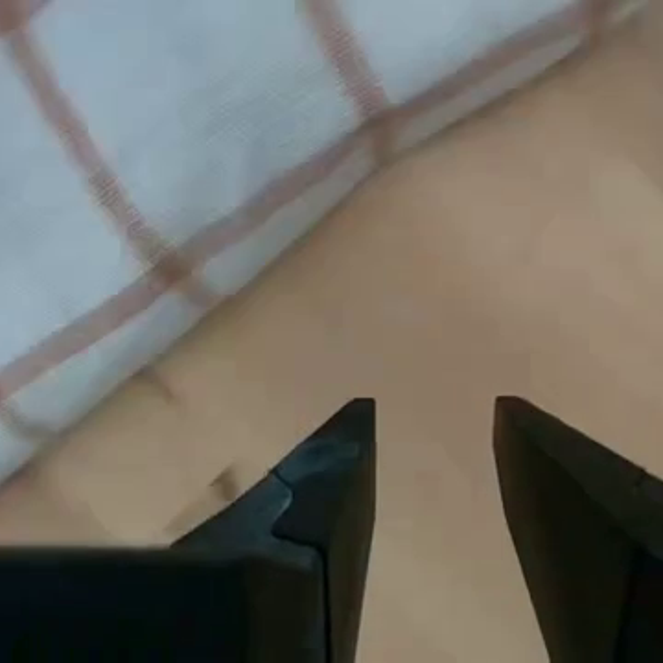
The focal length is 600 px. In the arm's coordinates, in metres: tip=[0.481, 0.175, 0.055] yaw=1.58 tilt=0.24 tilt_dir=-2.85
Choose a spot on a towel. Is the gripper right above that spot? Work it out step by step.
Towel: pixel (13, 220)
Spot straight below the gripper: (433, 372)
Error right in the image ~ -0.092 m
Error up in the image ~ 0.039 m
Image right, in the arm's axes = (cos(yaw), sin(yaw)) = (cos(1.58), sin(1.58)) = (-0.009, 1.000)
Image up, in the arm's axes = (-sin(yaw), cos(yaw)) = (-1.000, -0.009)
Move = error right * image right + error up * image up = -0.092 * (-0.009, 1.000) + 0.039 * (-1.000, -0.009) = (-0.038, -0.092) m
New position = tip + move = (0.481, 0.175) + (-0.038, -0.092) = (0.443, 0.083) m
Distance to move = sqrt((-0.038)**2 + (-0.092)**2) = 0.100 m
Lined up (within 0.02 m)? 0.100 >= 0.02, so no
